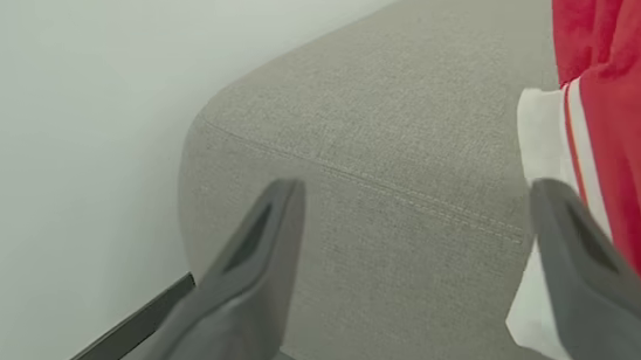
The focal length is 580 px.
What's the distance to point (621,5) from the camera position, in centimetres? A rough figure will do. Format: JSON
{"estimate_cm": 20}
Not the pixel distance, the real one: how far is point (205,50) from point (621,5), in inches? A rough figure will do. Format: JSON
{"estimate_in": 21}
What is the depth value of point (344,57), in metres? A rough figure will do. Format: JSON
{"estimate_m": 0.56}
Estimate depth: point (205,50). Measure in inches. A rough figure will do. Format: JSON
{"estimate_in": 27}
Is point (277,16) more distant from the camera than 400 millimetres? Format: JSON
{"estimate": true}
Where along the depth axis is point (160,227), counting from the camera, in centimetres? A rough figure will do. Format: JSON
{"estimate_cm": 72}
